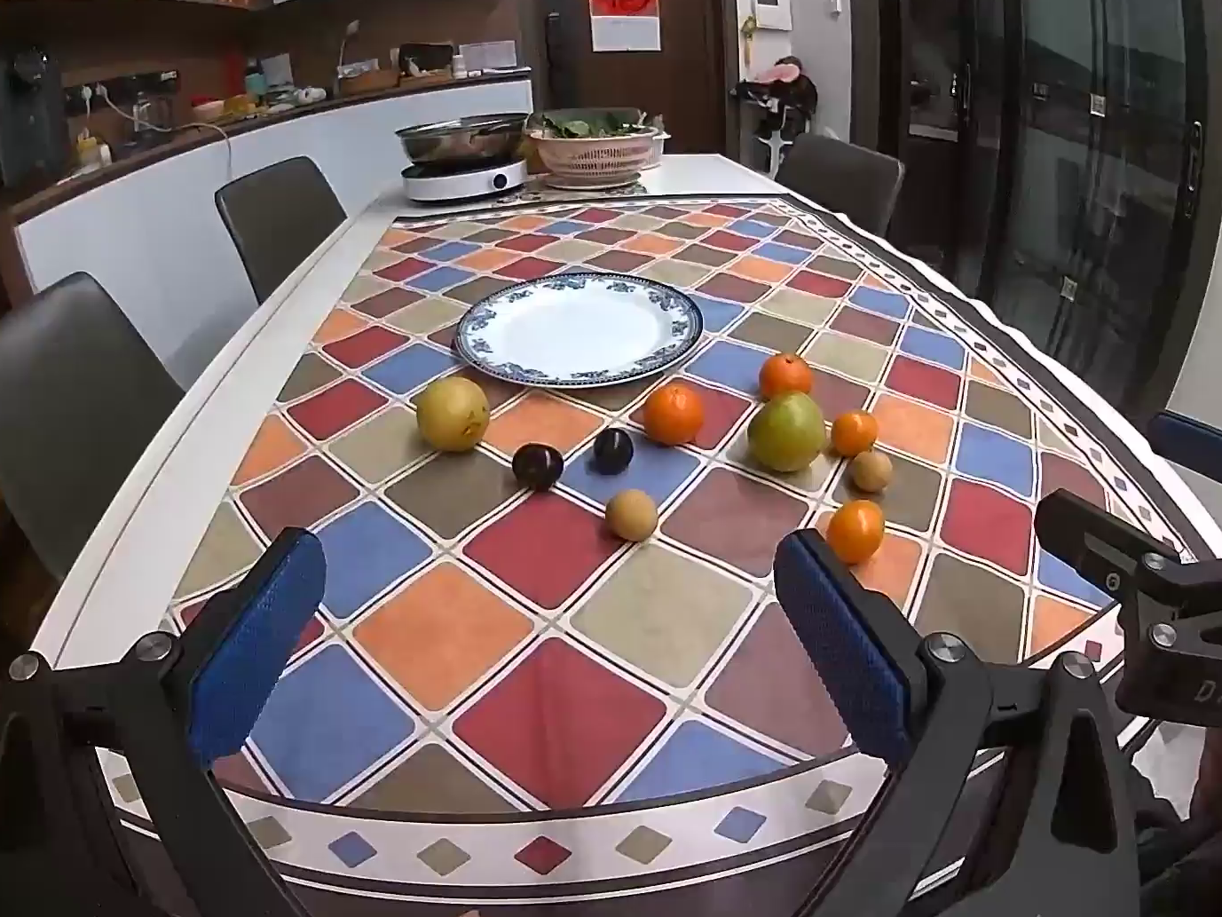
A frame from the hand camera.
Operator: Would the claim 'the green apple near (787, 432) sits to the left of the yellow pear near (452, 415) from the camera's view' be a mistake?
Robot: yes
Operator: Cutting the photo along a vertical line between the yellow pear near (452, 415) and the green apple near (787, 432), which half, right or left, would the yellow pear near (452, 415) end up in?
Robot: left
